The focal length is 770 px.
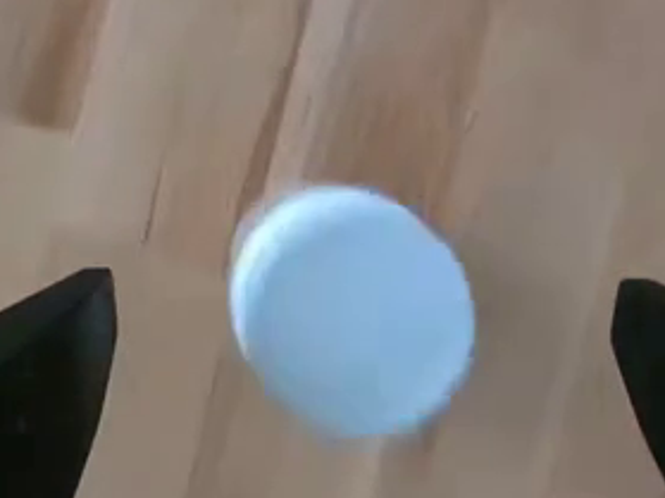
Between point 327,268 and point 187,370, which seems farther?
point 187,370

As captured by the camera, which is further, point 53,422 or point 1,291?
point 1,291

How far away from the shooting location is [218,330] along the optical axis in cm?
18.7

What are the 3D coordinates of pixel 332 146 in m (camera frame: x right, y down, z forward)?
(0.000, -0.025, 0.186)

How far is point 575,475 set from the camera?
7.99 inches

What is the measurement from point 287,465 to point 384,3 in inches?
4.52

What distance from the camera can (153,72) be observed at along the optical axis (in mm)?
178

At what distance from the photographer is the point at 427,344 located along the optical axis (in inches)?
4.76

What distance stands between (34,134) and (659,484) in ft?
0.588

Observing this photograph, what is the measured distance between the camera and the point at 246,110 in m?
0.182

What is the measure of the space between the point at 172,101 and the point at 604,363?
4.97 inches

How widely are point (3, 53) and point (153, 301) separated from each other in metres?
0.067

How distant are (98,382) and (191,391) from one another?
0.287ft

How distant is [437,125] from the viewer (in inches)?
7.43

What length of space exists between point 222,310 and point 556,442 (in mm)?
91

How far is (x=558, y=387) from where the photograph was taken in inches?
7.87

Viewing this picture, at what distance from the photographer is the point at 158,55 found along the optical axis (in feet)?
0.583

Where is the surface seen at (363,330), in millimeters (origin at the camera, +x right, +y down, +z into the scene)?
(5, 12, 119)

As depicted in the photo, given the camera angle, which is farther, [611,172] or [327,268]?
[611,172]

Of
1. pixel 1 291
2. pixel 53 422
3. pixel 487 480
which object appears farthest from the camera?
pixel 487 480

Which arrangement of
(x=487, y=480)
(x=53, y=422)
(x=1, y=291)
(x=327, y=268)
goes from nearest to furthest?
1. (x=53, y=422)
2. (x=327, y=268)
3. (x=1, y=291)
4. (x=487, y=480)

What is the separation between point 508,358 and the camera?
0.197 meters

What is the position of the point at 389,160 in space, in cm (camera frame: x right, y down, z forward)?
(1.4, -2.2, 18.8)
